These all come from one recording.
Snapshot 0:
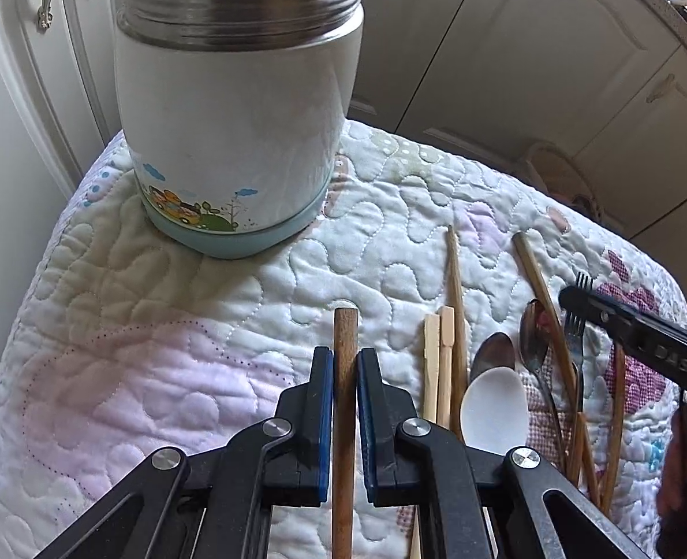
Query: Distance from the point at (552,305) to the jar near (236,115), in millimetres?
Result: 209
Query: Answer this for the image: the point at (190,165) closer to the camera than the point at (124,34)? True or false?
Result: False.
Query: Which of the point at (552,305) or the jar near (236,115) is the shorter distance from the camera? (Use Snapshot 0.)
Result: jar near (236,115)
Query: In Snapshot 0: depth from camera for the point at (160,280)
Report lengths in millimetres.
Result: 157
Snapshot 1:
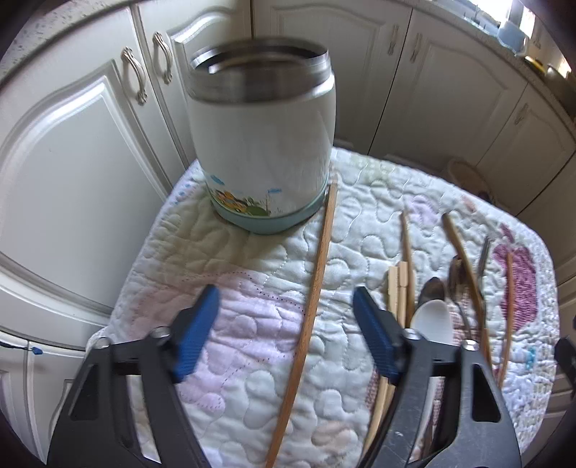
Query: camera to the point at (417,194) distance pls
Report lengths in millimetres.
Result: 198
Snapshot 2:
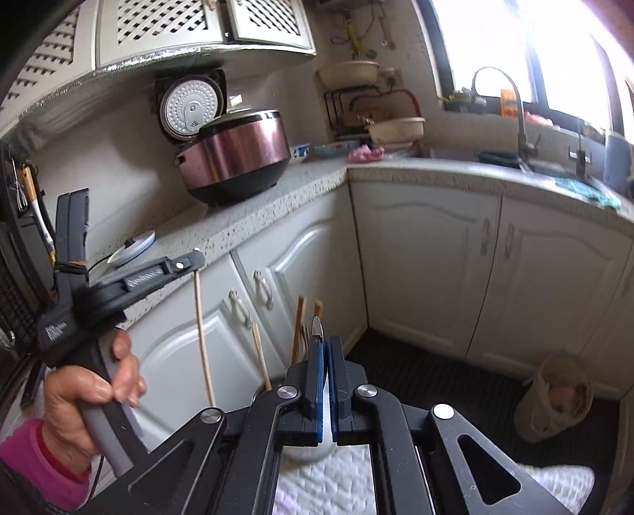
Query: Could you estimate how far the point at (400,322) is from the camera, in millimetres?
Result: 953
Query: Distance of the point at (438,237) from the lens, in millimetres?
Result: 642
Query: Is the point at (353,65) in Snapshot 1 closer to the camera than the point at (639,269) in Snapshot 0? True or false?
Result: False.
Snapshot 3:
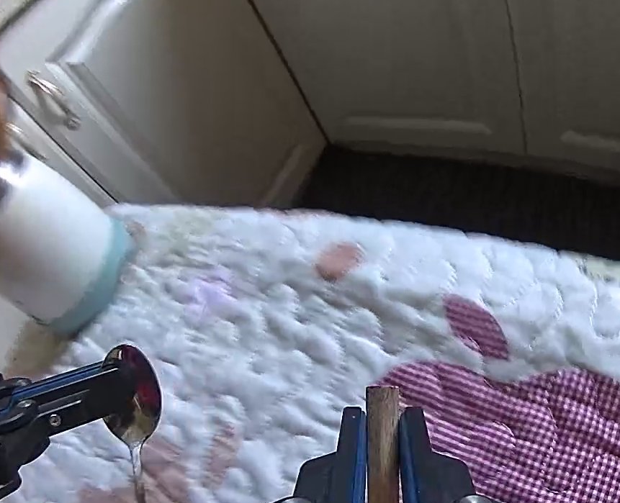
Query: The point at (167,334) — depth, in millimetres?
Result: 257
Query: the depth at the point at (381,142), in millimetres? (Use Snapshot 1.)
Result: 739
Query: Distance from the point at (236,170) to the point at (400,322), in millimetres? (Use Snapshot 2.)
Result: 809
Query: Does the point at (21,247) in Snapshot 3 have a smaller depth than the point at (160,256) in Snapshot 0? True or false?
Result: False.
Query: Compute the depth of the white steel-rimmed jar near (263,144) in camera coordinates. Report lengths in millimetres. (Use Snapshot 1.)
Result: 107
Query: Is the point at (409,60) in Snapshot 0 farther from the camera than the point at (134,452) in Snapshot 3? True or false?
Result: True.
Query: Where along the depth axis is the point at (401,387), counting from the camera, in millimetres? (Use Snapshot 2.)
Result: 857
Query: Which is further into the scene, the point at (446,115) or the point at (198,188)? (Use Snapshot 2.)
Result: point at (446,115)
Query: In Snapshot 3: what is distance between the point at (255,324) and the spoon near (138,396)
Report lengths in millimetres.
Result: 76
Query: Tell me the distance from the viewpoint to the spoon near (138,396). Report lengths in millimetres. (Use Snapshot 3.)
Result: 176
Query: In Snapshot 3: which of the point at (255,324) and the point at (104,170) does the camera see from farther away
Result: point at (104,170)
